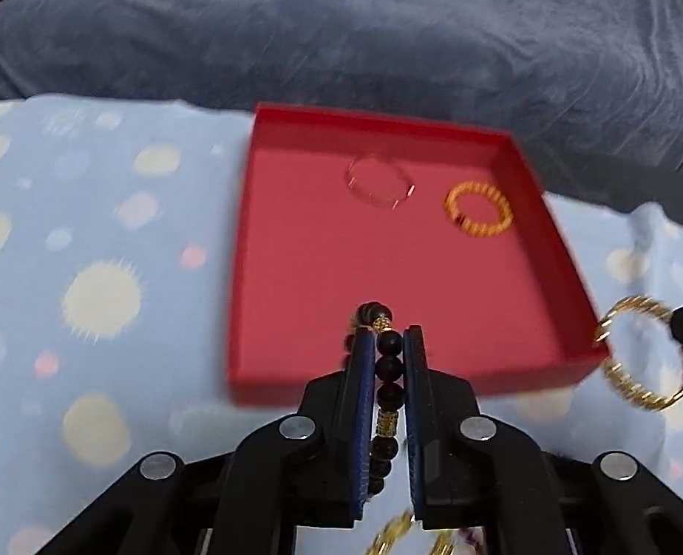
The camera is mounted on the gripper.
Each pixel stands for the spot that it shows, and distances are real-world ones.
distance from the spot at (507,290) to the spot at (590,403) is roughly 11.3 cm
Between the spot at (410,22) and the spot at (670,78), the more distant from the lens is the spot at (670,78).
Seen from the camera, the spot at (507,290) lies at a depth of 34.4 cm.
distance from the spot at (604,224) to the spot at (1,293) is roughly 55.0 cm
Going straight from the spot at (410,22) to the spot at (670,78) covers 74.7 cm.
